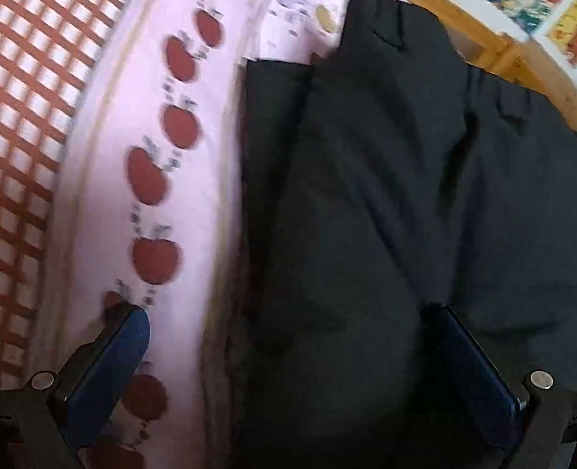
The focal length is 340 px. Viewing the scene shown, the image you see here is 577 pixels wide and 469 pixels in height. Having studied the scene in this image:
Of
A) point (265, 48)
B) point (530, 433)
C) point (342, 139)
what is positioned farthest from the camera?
point (265, 48)

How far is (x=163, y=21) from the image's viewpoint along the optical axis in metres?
0.10

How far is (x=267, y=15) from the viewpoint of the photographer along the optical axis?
15.0 centimetres

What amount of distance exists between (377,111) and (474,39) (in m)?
0.85

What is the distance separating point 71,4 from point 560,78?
98.9 centimetres

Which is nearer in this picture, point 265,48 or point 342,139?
point 342,139

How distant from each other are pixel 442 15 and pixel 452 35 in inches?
3.76

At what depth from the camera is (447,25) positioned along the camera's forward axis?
0.65 meters

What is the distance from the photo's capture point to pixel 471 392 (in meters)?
0.08

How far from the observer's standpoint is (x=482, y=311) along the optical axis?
0.12m

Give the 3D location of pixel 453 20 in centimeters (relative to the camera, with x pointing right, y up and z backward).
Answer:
(40.8, 51.7, -63.7)

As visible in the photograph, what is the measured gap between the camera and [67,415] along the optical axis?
53 millimetres

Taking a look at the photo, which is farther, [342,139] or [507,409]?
[342,139]

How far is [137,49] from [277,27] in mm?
95

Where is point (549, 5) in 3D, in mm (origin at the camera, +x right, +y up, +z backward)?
(764, 646, -586)

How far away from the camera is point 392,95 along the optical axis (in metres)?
0.12

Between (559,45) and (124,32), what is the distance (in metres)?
1.24

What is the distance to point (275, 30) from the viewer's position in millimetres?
155

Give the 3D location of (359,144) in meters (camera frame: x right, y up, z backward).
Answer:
(0.025, 0.031, -0.114)

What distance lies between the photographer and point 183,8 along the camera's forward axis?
4.13 inches

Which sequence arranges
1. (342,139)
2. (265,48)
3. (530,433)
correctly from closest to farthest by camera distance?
(530,433)
(342,139)
(265,48)

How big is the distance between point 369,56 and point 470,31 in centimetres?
81.7
